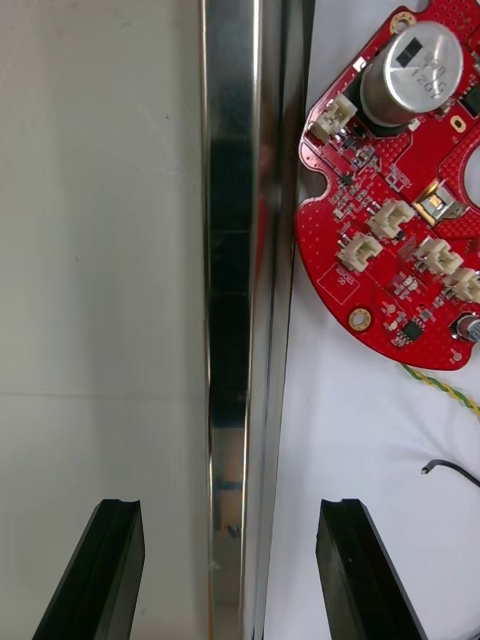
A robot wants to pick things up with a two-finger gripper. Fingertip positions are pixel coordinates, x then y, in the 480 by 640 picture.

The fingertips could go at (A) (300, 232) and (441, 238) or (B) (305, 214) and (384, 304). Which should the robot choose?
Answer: B

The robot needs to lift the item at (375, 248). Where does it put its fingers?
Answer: [[322, 290], [422, 177]]

